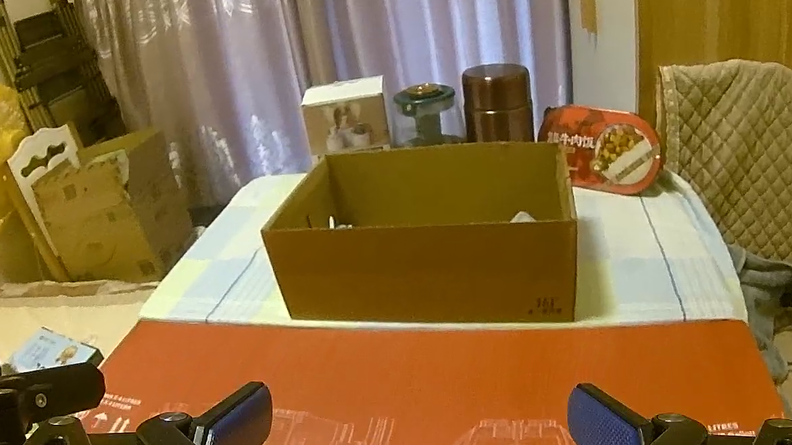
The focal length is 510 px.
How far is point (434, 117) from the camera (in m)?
0.784
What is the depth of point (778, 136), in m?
0.714
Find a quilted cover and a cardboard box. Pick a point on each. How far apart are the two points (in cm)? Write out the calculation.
Quilted cover: at (757, 137), depth ≈ 72.4 cm
Cardboard box: at (434, 247), depth ≈ 50.2 cm
Difference across the image ≈ 61.6 cm
Depth difference = 72.4 - 50.2 = 22.2 cm
Straight-line distance = sqrt(difference across the image^2 + depth difference^2) = sqrt(61.6^2 + 22.2^2) = 65.5 cm
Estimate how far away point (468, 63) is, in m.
1.554
